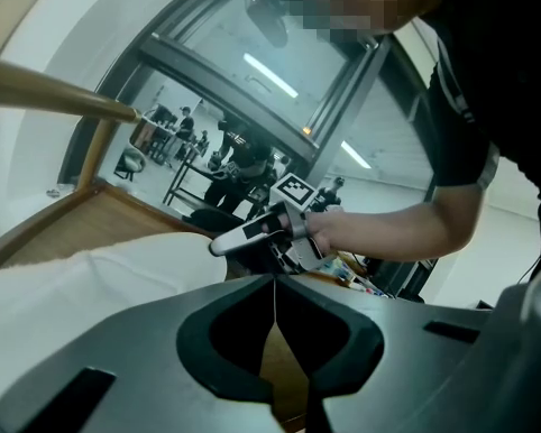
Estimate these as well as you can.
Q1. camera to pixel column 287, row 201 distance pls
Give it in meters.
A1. Roughly 0.259 meters.

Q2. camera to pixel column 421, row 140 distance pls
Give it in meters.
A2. Roughly 1.312 meters.

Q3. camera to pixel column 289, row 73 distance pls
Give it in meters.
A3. Roughly 0.699 meters.

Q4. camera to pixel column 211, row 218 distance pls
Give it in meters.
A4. Roughly 0.928 meters.

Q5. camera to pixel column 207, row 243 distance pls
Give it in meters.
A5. Roughly 0.235 meters.

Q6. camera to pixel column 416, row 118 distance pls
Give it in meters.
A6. Roughly 1.192 meters.

